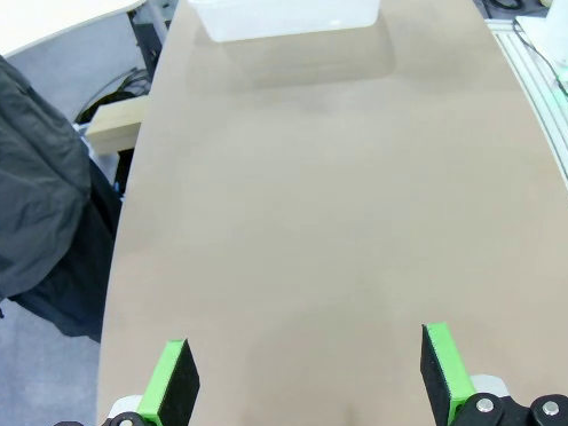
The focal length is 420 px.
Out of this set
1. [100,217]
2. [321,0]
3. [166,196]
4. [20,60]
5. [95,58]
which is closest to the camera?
[166,196]

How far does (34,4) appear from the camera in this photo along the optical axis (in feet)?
3.36

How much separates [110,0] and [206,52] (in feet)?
1.46

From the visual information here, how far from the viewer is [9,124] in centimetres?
53.2

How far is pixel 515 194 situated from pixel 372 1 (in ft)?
1.23

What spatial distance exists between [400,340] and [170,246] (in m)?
0.29

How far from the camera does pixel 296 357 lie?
1.353ft

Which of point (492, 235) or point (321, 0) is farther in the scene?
point (321, 0)

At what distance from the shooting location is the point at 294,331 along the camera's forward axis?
427mm

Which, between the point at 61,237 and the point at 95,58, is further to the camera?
the point at 95,58

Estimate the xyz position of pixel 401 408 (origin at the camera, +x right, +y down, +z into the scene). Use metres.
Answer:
(0.115, 0.193, 0.370)

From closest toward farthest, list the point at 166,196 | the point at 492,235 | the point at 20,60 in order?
the point at 492,235 → the point at 166,196 → the point at 20,60

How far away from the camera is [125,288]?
1.574 ft

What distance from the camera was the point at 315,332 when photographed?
0.42 meters

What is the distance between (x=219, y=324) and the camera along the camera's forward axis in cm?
44.1

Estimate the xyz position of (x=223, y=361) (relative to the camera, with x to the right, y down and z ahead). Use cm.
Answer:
(-6.5, 15.7, 42.0)

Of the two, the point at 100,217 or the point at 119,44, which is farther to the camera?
the point at 119,44

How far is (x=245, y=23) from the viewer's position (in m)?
0.64

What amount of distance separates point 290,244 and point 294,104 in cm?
22.3

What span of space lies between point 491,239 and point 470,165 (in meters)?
0.11

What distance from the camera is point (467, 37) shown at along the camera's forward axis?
627 millimetres

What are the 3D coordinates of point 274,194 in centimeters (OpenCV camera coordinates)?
(-1.2, -2.4, 51.7)

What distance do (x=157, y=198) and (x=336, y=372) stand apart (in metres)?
0.32
